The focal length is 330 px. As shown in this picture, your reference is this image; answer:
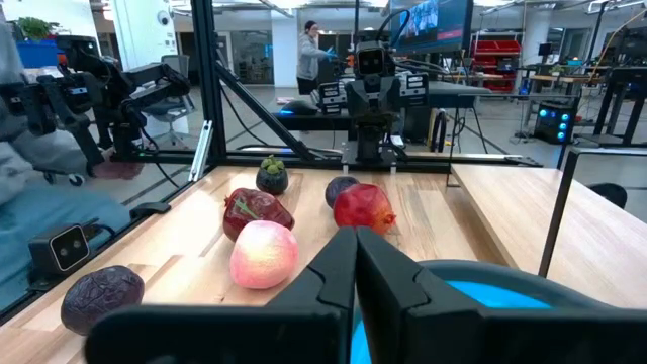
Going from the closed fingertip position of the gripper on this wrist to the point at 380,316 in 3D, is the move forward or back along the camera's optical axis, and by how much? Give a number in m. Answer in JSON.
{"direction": "back", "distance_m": 0.035}

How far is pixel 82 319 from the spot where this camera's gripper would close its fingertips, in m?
0.28

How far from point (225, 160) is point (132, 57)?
3260 mm

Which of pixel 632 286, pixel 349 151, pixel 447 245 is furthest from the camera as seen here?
pixel 349 151

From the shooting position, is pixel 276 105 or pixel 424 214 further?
pixel 276 105

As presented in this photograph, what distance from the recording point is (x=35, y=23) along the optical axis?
9.142ft

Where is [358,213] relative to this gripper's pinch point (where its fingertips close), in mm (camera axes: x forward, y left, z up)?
(326, -34, -20)

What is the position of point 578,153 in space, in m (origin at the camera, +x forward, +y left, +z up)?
(0.242, -0.189, 0.023)

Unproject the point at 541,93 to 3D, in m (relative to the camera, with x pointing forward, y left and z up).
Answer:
(4.291, -2.853, 1.198)

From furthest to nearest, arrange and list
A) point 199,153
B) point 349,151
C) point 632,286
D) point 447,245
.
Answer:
point 349,151
point 199,153
point 447,245
point 632,286

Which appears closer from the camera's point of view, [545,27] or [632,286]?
[632,286]

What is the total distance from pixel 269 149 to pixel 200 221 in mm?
397

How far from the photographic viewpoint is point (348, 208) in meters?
0.44

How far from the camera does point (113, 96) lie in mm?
758

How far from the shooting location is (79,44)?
66.0cm

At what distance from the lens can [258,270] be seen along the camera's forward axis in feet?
1.10

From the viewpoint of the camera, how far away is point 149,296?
351 millimetres

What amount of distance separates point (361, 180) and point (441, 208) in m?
0.18

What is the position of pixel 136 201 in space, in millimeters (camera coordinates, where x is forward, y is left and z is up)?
(619, 356, -33)

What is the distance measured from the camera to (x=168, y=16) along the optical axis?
3393 mm

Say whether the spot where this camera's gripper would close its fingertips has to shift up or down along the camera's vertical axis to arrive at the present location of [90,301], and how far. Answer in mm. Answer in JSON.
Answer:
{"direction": "down", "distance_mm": 80}

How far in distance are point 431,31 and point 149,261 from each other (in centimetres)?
105.5

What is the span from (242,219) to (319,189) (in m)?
0.26

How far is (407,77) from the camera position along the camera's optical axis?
0.56m

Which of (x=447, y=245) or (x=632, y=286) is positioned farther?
(x=447, y=245)

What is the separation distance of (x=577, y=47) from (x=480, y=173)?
4.96m

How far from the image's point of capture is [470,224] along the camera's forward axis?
51.1 centimetres
